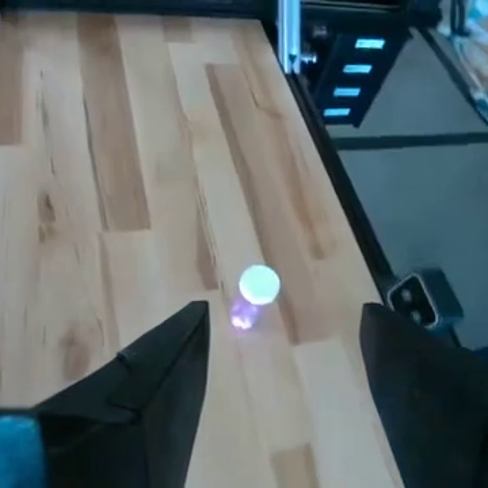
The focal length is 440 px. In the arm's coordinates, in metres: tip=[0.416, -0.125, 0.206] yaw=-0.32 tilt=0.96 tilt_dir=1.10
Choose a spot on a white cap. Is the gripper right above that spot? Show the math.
White cap: at (258, 282)
Going straight down, the gripper lands at: (205, 461)
Gap right in the image ≈ 0.024 m
Gap up in the image ≈ 0.101 m
Image right, in the arm's axes = (cos(yaw), sin(yaw)) = (cos(-0.32), sin(-0.32)) = (0.949, -0.315)
Image up, in the arm's axes = (-sin(yaw), cos(yaw)) = (0.315, 0.949)
Move = gap right × image right + gap up × image up = 0.024 × (0.949, -0.315) + 0.101 × (0.315, 0.949) = (0.055, 0.088) m
New position = tip + move = (0.416, -0.125) + (0.055, 0.088) = (0.471, -0.037) m
Distance to move = √(0.055² + 0.088²) = 0.104 m
Lined up (within 0.02 m)? 0.104 ≥ 0.02, so no
